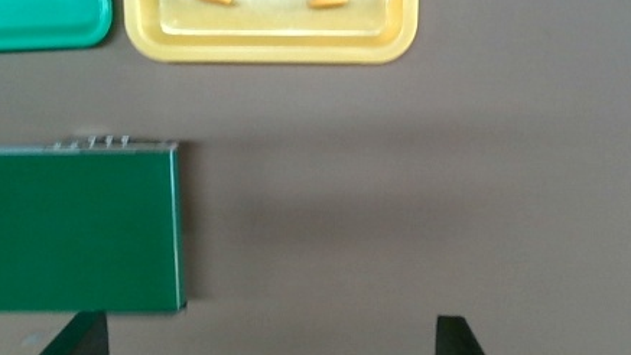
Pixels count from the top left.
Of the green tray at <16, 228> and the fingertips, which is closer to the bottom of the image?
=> the fingertips
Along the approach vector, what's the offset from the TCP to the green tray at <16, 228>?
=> 0.326 m
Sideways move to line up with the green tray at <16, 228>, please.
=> 0.251 m to the left
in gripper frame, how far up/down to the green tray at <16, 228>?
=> 0.069 m down
